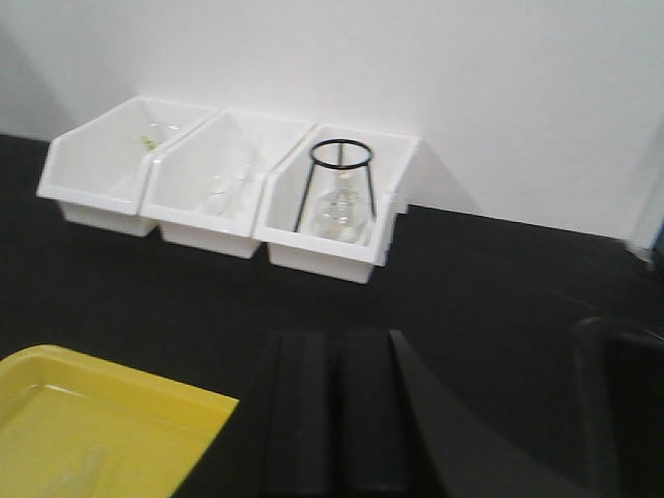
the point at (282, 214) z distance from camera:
66 cm
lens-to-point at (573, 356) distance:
55 cm
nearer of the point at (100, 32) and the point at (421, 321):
the point at (421, 321)
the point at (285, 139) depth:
79 cm
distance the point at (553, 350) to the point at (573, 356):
2 cm
